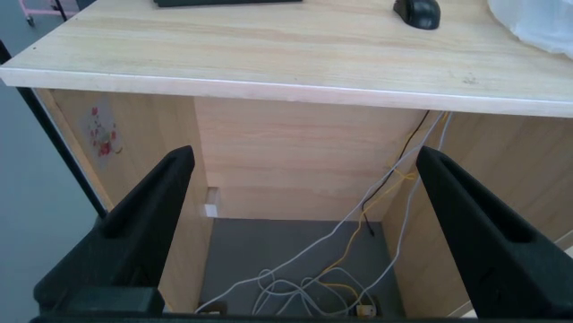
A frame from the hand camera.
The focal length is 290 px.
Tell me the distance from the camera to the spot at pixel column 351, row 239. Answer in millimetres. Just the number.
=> 1206
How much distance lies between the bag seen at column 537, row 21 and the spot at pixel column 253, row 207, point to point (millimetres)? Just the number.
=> 994
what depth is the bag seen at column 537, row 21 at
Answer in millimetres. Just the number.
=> 375
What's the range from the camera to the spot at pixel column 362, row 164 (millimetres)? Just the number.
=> 1022
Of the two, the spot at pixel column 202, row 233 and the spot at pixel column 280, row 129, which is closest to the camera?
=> spot at pixel column 280, row 129
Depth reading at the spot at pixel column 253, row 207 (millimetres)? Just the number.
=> 1192
